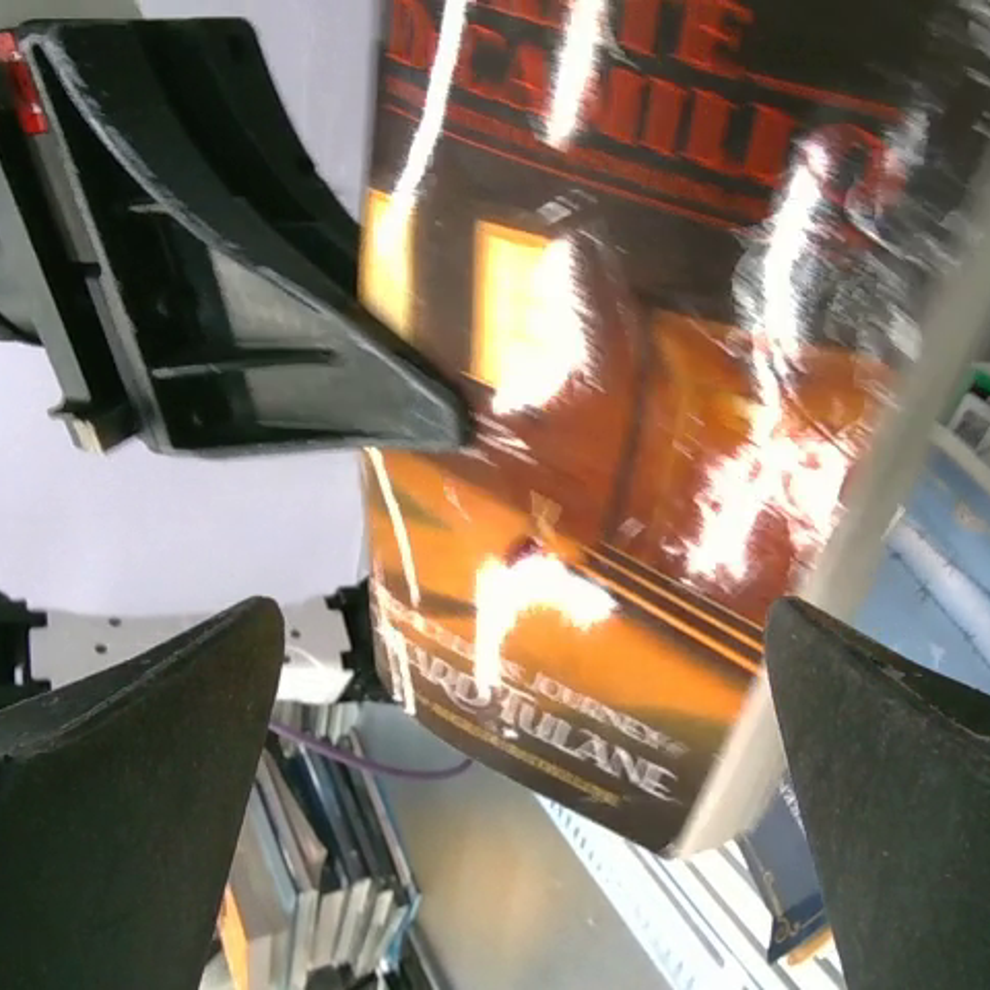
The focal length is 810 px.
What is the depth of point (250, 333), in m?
0.198
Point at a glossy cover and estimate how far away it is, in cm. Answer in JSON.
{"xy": [669, 225], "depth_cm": 14.5}
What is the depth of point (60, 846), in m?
0.080
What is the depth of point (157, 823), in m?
0.100
